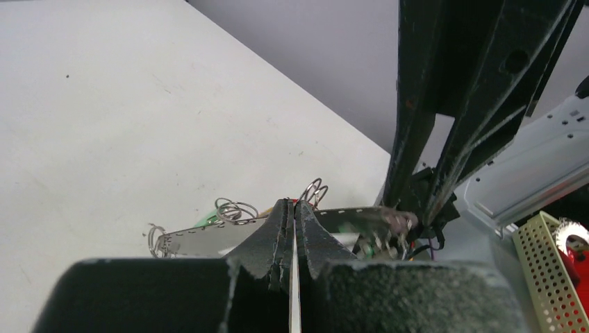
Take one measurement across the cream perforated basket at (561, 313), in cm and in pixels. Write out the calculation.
Real size ≈ 7.2 cm
Edges: (527, 283), (565, 272)
Size in the image = √((565 - 527)² + (283 - 272)²) = 40 px
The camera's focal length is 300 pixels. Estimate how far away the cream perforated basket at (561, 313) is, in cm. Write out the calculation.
Depth = focal length × real size / size in the image = 300 × 7.2 / 40 = 54.0 cm
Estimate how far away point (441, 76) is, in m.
0.140
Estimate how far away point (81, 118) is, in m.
0.424
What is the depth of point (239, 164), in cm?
49.4
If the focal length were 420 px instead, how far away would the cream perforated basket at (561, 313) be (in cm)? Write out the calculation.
Depth = focal length × real size / size in the image = 420 × 7.2 / 40 = 75.6 cm
